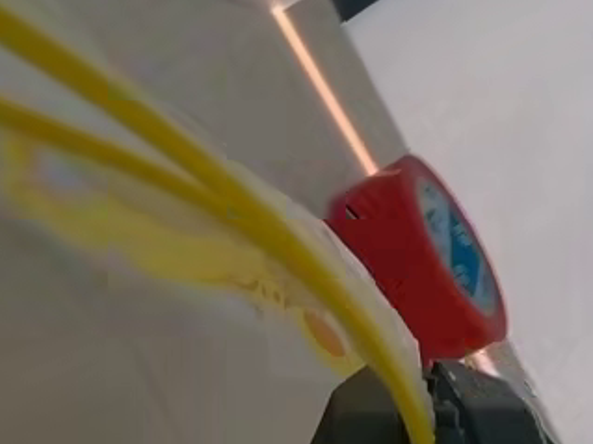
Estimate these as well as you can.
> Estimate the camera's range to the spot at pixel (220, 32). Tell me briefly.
Maybe 14.8 inches.
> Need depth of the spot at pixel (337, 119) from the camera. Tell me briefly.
18.2 inches or so.
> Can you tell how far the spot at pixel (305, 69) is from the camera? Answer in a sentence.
The depth is 18.0 inches.
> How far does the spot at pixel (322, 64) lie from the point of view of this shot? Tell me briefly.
Looks like 19.4 inches.
